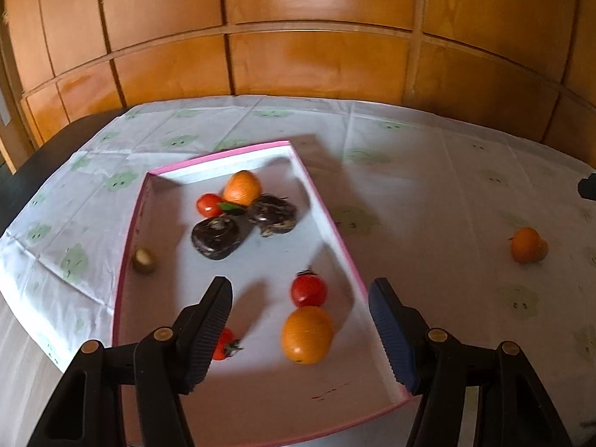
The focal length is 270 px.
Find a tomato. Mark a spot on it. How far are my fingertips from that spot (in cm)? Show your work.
Where the fingertips would meet: at (298, 279), depth ≈ 13.1 cm
Tomato: at (309, 290), depth ≈ 18.5 cm
Forward = object depth − fingertip depth = 18.5 − 13.1 = 5.4 cm
Right of the fingertips ≈ 0.8 cm
Down from the fingertips ≈ 2.3 cm
Total distance = √(forward² + right² + down²) = √(5.4² + 0.8² + 2.3²) = 5.9 cm
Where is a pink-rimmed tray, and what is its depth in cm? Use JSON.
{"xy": [254, 400], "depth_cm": 14.4}
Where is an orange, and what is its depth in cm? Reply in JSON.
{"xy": [307, 329], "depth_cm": 15.4}
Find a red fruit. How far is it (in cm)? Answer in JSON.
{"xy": [227, 345], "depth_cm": 15.5}
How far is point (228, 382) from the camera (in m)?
0.153
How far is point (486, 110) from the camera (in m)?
0.442
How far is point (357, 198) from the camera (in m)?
0.289
